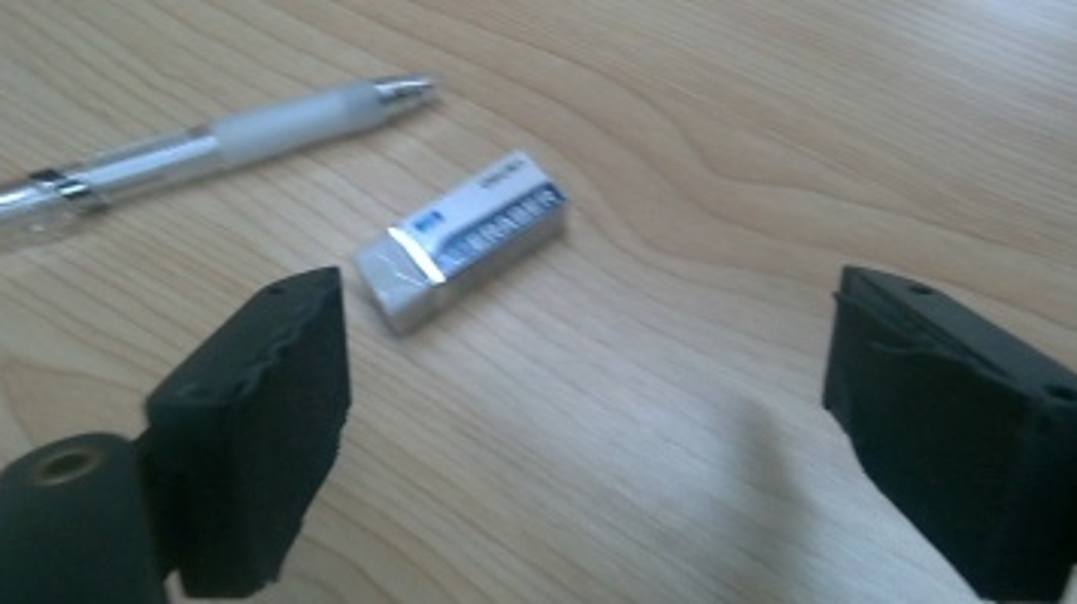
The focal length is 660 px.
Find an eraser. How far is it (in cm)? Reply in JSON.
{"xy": [480, 229], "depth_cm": 13.4}
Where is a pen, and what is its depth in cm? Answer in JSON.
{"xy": [19, 213], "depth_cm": 14.8}
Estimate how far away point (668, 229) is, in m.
0.144
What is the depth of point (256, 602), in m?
0.113
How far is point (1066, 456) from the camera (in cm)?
6.2
